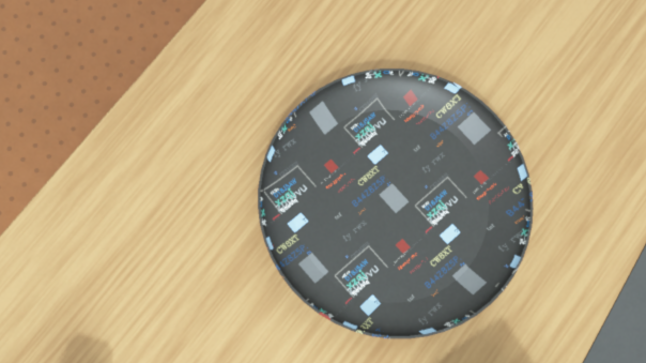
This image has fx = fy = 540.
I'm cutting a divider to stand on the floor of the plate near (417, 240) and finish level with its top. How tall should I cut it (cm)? ~2.3 centimetres
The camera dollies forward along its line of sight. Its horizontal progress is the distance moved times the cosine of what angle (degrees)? ~75°
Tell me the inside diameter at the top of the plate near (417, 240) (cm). ~24.1 centimetres
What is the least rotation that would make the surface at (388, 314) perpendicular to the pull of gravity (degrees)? ~28°
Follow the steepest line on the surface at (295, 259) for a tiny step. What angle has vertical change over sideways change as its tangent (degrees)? ~29°
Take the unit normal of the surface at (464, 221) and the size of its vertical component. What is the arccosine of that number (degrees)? ~0°
